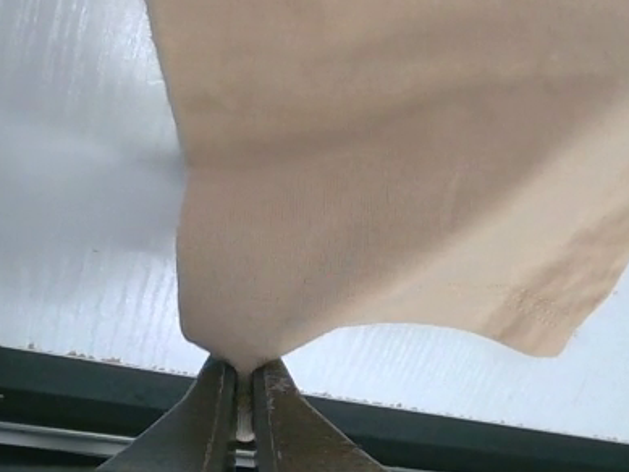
### Could you estimate how far pixel 587,0 is from the camera, in m? Reply in plain English.
Measured from the camera, pixel 587,0 is 0.195 metres away.

### Estimate how far pixel 76,41 lies from pixel 73,215 in the physical scene. Measure in m. Reply in plain English.
A string stretched from pixel 73,215 to pixel 76,41 would measure 0.044 metres.

### Tell me which of pixel 524,133 and pixel 120,219 is more distant from the lens. Reply in plain English.
Between pixel 524,133 and pixel 120,219, the greater distance from the camera belongs to pixel 524,133.

### hey which is further back, pixel 472,416 or pixel 76,41
Reply in plain English.
Comparing pixel 76,41 and pixel 472,416, the more distant object is pixel 472,416.

### depth from camera for pixel 73,215
Measure in m. Reply in plain English.
The z-distance from the camera to pixel 73,215 is 0.163 metres.

### Is pixel 67,217 at less than 0.07 metres from the camera?
no

